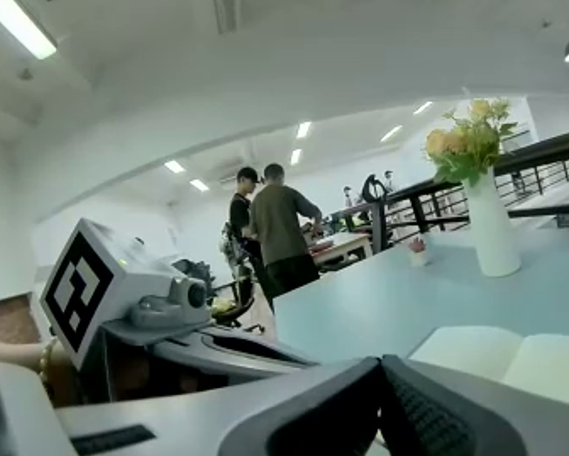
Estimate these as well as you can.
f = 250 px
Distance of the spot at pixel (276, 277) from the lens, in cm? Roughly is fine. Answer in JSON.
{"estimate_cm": 200}
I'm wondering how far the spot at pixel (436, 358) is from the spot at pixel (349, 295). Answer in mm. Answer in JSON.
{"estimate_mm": 453}
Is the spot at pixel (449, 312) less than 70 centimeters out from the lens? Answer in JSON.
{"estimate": true}
